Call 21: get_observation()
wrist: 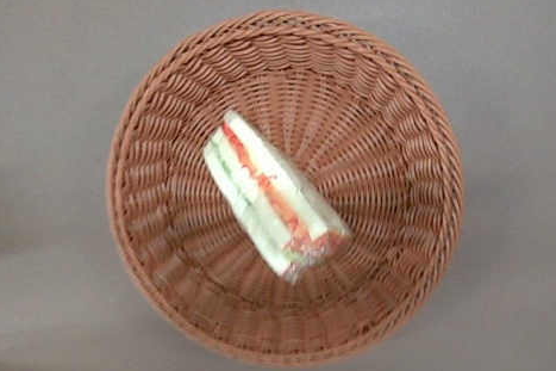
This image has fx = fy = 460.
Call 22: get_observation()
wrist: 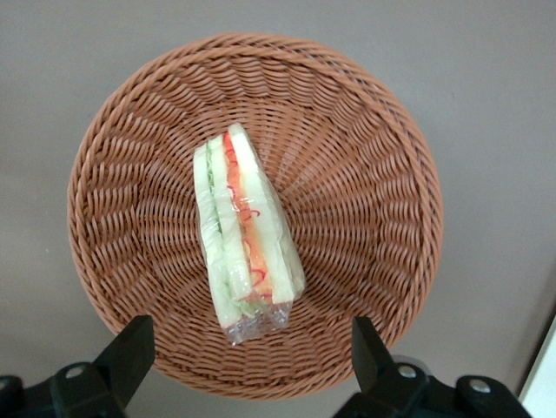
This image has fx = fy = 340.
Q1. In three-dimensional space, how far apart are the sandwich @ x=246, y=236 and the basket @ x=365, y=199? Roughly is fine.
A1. Somewhere around 5 inches.

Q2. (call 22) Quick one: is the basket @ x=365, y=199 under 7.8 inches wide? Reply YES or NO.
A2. NO

